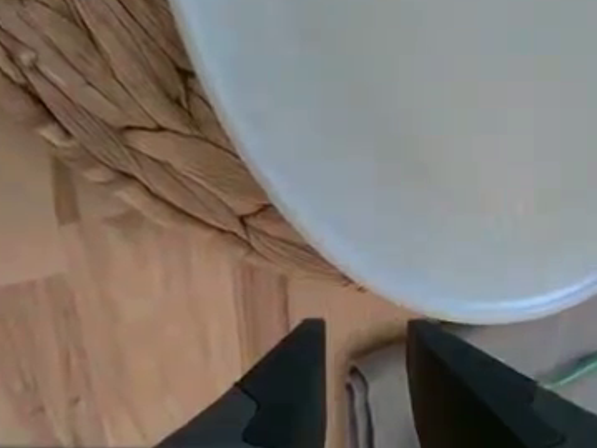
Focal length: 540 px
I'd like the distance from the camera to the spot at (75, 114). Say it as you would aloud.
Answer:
One hundred thirty millimetres.
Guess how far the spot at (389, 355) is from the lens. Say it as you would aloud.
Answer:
One hundred ninety-six millimetres.
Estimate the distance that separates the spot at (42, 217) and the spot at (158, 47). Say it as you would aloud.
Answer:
Fifty-one millimetres.
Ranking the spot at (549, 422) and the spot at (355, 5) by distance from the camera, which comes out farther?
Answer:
The spot at (355, 5).
